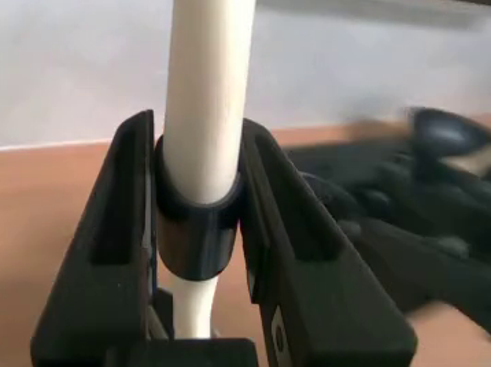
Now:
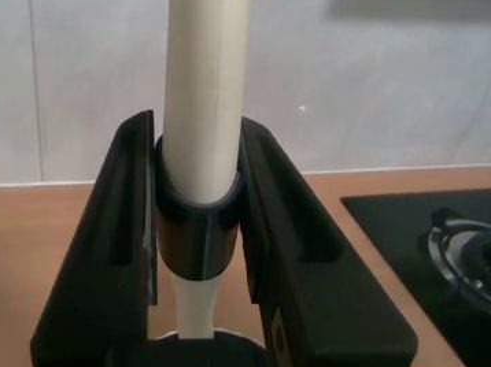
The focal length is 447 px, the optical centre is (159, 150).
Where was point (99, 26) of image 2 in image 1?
out of view
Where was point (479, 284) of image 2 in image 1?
hidden
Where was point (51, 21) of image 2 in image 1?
out of view
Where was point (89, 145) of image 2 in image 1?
out of view
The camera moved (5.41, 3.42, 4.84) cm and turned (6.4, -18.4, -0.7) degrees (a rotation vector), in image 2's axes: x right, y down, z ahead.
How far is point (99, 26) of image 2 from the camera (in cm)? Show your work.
Same point in image 1: out of view, so can't triangulate
Estimated depth: about 63.8 cm
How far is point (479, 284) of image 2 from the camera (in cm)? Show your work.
Same point in image 1: hidden, so can't triangulate
Estimated depth: about 66.0 cm
